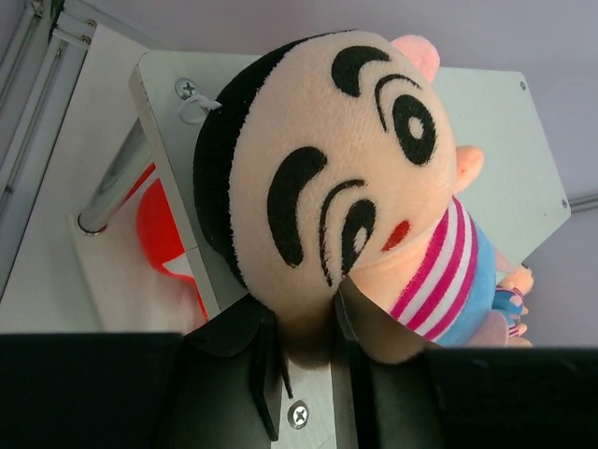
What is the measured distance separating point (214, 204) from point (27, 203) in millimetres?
414

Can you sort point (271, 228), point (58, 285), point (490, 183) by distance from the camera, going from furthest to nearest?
point (58, 285), point (490, 183), point (271, 228)

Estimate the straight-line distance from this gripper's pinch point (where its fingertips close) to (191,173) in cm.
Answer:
6.7

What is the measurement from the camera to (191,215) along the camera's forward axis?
15.7 centimetres

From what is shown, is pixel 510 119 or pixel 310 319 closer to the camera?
pixel 310 319

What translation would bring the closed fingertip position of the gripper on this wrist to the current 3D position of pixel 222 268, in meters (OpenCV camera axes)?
(-0.036, 0.000, 0.010)

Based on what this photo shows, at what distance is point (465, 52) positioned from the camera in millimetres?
539

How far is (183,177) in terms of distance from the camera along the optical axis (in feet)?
0.519

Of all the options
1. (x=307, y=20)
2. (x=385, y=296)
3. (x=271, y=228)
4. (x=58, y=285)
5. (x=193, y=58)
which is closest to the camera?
(x=271, y=228)

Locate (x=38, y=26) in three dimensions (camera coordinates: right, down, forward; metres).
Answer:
(-0.348, -0.260, 0.475)

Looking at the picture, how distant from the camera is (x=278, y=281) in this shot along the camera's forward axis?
10.2 centimetres

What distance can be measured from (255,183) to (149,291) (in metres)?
0.354

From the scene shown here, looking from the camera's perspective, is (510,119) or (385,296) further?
(510,119)

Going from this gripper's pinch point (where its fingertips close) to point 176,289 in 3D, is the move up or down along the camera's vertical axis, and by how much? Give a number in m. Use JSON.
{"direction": "down", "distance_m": 0.056}

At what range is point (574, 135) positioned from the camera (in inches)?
27.90

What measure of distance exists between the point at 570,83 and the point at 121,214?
0.693 metres

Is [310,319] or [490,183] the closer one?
[310,319]

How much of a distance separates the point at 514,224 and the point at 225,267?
1.022 feet

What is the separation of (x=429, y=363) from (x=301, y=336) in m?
0.080

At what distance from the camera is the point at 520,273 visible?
946 mm

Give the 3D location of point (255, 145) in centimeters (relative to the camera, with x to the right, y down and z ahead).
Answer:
(-1.3, -2.2, 10.0)

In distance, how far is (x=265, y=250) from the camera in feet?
0.332

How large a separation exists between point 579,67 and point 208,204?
26.24 inches

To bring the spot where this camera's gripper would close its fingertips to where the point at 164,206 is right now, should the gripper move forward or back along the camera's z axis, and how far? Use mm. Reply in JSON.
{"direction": "forward", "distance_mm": 197}

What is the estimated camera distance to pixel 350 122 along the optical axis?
100mm

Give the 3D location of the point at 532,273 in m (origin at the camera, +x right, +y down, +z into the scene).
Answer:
(0.653, 0.139, 1.034)

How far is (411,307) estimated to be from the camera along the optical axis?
0.497 feet
